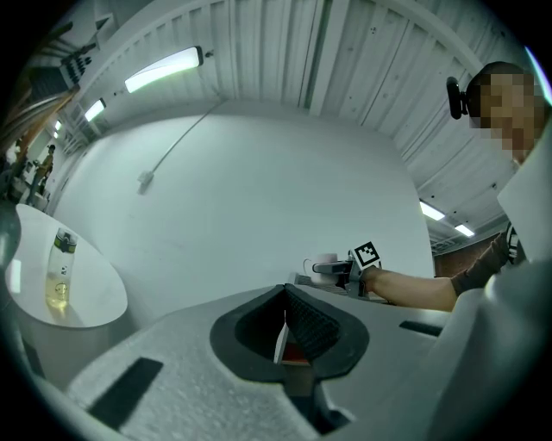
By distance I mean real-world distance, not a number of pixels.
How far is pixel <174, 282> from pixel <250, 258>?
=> approx. 0.360 m
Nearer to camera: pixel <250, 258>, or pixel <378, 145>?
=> pixel <250, 258>
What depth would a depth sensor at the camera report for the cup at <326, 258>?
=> approx. 0.364 m
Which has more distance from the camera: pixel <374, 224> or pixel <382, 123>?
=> pixel <382, 123>
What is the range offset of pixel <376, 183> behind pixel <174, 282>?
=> approx. 0.299 m
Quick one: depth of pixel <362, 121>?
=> approx. 1.078 m
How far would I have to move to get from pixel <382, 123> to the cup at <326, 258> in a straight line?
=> approx. 1.659 m
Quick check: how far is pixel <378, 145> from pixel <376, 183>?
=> approx. 0.580 m
